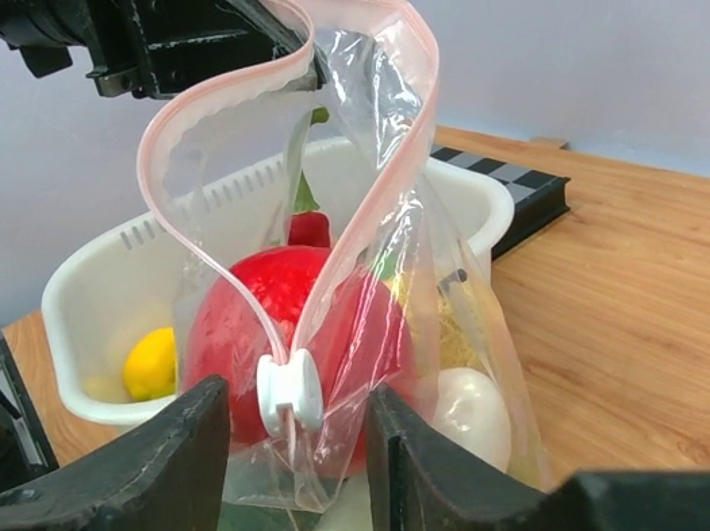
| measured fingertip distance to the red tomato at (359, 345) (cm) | 2 |
